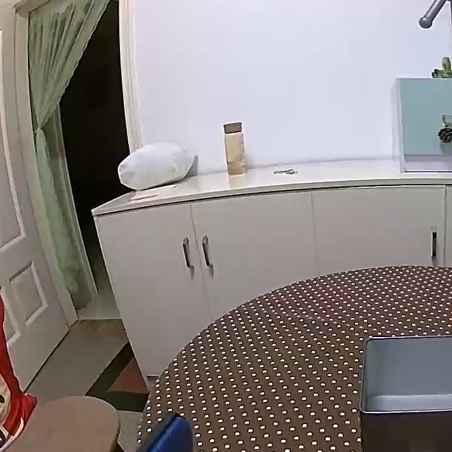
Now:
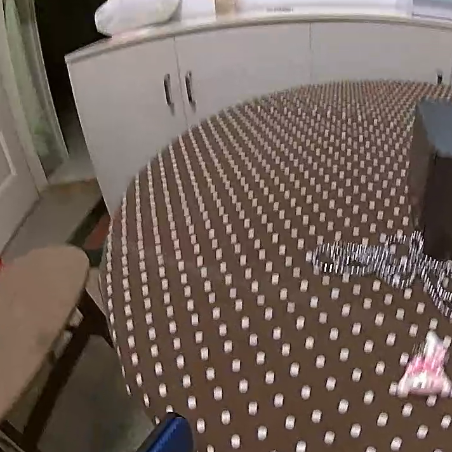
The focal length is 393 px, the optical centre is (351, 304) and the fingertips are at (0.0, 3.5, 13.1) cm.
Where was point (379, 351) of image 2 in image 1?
out of view
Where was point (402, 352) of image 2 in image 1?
out of view
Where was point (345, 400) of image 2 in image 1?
out of view
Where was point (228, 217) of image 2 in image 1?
[227, 433]
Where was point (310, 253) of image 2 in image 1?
out of view
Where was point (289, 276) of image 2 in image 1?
out of view
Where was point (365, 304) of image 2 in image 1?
out of view
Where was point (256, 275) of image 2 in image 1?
out of view
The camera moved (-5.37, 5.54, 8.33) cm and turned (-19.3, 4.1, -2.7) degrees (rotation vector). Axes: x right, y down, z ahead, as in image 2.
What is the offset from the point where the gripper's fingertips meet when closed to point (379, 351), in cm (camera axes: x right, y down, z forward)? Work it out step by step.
In image 1: out of view, so can't triangulate
Estimated depth ≈ 17.6 cm
Right of the camera = (x - centre x) * depth / focal length = (379 - 351) * 17.6 / 393 = 1.3 cm
Down from the camera = (y - centre y) * depth / focal length = (351 - 304) * 17.6 / 393 = 2.1 cm
From the fingertips = (right, down, depth) - fingertips = (1.3, 2.1, 17.6) - (0.0, 3.5, 13.1) = (1.3, -1.4, 4.5) cm
Between the fingers? no
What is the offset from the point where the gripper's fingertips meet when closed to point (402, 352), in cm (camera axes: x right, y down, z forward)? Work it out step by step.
In image 1: out of view, so can't triangulate
Estimated depth ≈ 17.6 cm
Right of the camera = (x - centre x) * depth / focal length = (402 - 351) * 17.6 / 393 = 2.3 cm
Down from the camera = (y - centre y) * depth / focal length = (352 - 304) * 17.6 / 393 = 2.1 cm
From the fingertips = (right, down, depth) - fingertips = (2.3, 2.1, 17.6) - (0.0, 3.5, 13.1) = (2.3, -1.4, 4.5) cm
Between the fingers? no
